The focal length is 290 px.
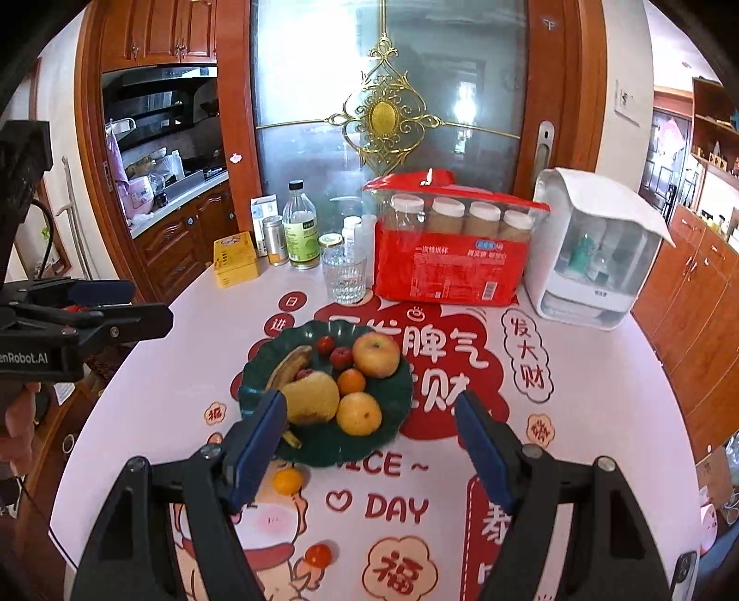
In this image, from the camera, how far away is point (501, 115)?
42.9 centimetres

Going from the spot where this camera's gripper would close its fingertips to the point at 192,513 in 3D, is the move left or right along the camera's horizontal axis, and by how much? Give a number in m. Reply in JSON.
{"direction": "left", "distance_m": 0.046}

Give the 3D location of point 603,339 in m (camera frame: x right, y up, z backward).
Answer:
(0.505, -0.045, -0.456)

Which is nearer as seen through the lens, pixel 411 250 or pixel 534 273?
pixel 411 250

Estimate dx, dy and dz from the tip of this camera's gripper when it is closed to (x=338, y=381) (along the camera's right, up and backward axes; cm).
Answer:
(-4.4, -4.7, -23.8)

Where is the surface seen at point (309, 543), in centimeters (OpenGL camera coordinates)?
(-6.7, -24.8, -23.2)

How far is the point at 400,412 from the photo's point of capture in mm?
338

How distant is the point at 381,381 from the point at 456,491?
0.184 meters

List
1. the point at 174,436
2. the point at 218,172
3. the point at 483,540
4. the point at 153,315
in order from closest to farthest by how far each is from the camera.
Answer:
the point at 153,315
the point at 483,540
the point at 174,436
the point at 218,172

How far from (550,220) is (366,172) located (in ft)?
1.328

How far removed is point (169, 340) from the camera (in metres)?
0.455

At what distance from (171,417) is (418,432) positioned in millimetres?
369

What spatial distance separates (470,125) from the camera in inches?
18.13

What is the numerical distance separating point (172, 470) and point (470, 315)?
20.47 inches

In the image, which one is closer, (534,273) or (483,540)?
(483,540)

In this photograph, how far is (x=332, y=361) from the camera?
397mm

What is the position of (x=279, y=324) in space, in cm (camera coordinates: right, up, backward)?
(-16.5, -1.2, -49.3)

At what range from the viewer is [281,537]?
0.767ft

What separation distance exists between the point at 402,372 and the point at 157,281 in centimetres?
138.0

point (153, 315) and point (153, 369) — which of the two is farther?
point (153, 369)

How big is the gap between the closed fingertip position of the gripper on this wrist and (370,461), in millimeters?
230

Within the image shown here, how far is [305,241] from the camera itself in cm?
57.9

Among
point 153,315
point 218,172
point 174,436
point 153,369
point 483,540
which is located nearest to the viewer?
point 153,315

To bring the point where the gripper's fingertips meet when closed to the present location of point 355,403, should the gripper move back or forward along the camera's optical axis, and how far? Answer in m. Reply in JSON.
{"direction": "forward", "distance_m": 0.189}

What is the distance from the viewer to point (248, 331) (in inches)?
18.87

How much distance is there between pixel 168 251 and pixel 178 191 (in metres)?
0.357

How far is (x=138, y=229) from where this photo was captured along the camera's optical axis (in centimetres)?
93.7
